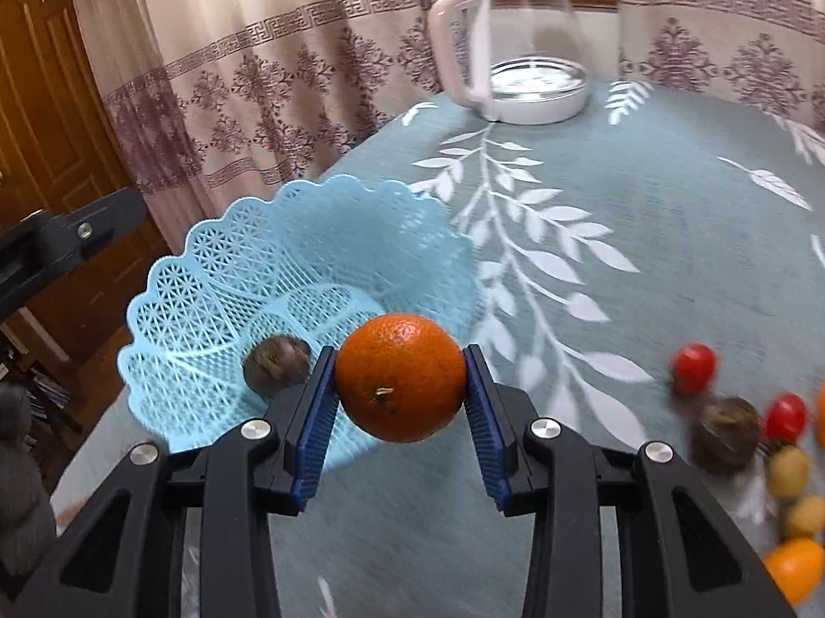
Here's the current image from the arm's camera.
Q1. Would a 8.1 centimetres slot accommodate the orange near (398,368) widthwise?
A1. yes

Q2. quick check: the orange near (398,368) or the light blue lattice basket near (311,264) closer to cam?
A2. the orange

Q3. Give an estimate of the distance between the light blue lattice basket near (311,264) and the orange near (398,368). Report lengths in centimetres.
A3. 20.0 centimetres

